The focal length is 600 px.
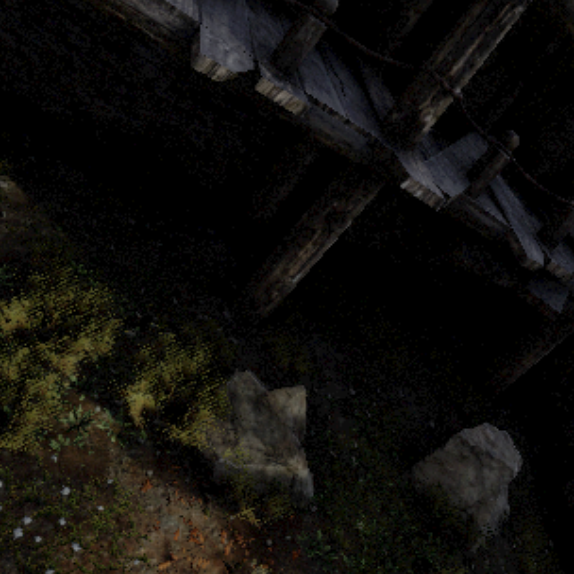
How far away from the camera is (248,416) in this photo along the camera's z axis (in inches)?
216

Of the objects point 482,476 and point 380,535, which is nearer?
point 380,535

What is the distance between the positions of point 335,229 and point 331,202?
29cm

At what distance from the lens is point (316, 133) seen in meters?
5.50

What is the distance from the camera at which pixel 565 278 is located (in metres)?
7.23

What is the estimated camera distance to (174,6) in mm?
4609

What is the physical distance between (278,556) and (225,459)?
2.78 feet

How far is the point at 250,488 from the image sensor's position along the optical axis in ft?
16.9

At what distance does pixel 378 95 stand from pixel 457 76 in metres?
1.29

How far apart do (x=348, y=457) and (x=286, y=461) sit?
1.16 meters

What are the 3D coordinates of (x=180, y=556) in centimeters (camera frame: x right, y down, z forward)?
(-74, 189, 443)

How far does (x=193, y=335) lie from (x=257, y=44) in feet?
9.32

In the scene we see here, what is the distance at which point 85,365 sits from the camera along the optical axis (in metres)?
5.29

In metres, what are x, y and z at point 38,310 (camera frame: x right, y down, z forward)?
(-2.17, 0.19, 5.43)

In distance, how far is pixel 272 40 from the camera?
5717 millimetres

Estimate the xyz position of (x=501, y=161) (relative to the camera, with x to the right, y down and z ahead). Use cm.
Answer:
(236, -139, 646)

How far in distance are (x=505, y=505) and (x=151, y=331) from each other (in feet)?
16.0

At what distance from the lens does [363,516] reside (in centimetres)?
568

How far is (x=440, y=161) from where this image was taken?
635 cm
